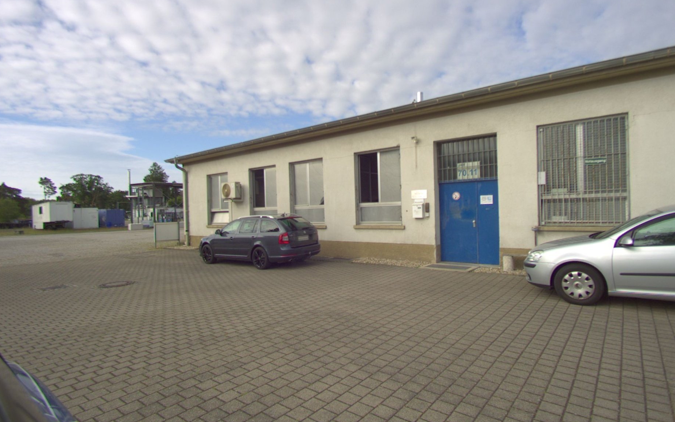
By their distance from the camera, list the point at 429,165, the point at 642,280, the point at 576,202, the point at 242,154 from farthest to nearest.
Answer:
the point at 242,154, the point at 429,165, the point at 576,202, the point at 642,280

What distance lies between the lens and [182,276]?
10440 millimetres

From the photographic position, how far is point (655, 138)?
7130 mm

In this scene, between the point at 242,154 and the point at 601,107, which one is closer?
the point at 601,107

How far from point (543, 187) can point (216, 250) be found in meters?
9.02

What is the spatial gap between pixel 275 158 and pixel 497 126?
7835mm

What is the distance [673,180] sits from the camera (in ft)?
22.9

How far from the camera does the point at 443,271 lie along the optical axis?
30.1ft

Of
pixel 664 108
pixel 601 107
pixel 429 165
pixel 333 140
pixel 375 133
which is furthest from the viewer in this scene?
pixel 333 140

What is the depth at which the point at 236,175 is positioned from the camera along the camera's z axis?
15.2 meters

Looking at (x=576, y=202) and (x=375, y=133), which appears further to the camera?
(x=375, y=133)

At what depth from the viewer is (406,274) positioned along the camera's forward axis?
8996 mm

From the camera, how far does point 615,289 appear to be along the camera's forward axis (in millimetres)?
5286

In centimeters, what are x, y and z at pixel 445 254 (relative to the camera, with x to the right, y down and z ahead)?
(294, 115, 1004)

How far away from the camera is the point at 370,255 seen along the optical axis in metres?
11.1

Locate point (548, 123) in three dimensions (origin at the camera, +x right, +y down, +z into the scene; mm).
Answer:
(4665, -1877, 8170)

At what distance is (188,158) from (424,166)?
11.1 m

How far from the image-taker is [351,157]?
11.5m

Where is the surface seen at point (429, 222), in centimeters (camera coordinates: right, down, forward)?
(247, 30, 993)

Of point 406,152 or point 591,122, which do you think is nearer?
point 591,122

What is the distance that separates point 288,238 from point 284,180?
416cm

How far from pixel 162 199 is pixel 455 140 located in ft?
193

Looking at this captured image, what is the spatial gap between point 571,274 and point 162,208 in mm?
63611
